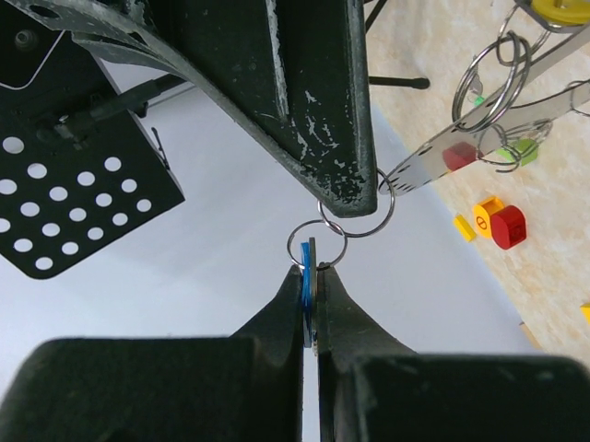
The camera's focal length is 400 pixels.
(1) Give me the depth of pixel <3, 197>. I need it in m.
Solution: Roughly 0.555 m
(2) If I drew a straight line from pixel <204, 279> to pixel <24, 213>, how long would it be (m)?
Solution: Roughly 0.328 m
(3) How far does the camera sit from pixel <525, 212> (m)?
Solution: Roughly 0.556 m
